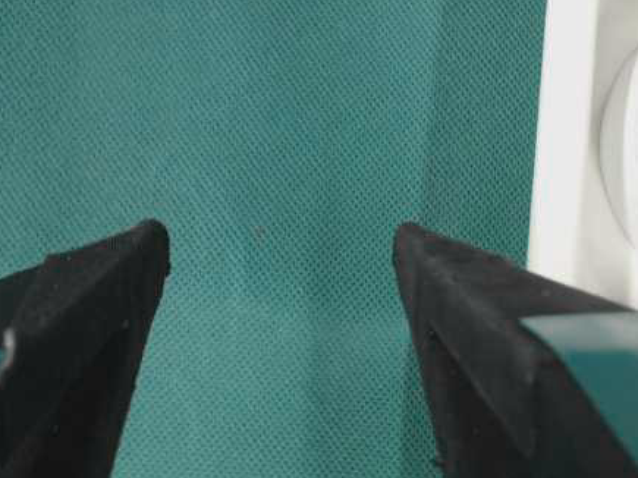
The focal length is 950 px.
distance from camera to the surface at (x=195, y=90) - 22.8 centimetres
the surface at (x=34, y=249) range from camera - 22.0 centimetres
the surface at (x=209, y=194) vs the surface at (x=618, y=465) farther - The surface at (x=209, y=194)
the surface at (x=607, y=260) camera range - 23.7 centimetres
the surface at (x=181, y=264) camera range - 22.4 centimetres
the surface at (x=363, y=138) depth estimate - 23.3 centimetres
